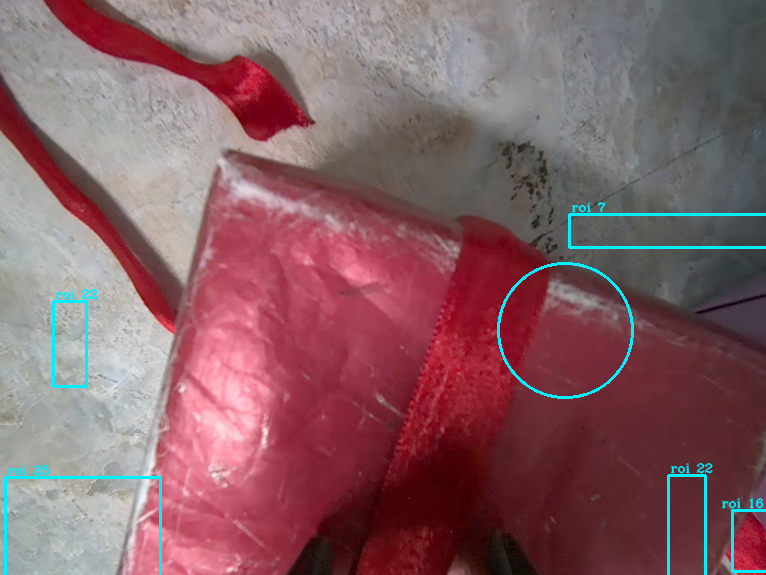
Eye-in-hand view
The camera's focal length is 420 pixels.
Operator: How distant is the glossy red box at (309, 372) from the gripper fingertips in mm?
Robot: 46 mm.
